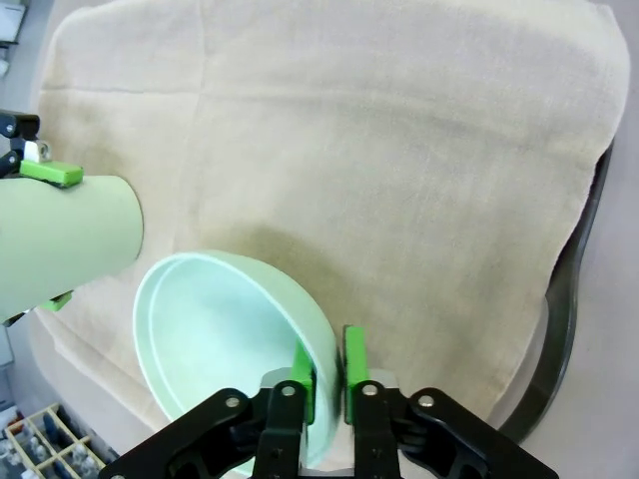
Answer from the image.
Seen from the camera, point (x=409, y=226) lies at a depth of 15.8 centimetres.
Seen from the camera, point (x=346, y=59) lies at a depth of 15.5 centimetres.
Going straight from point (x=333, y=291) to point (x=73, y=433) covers 329.0 centimetres.
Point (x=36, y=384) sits 249.5 centimetres from the camera.
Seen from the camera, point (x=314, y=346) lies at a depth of 11.8 centimetres.
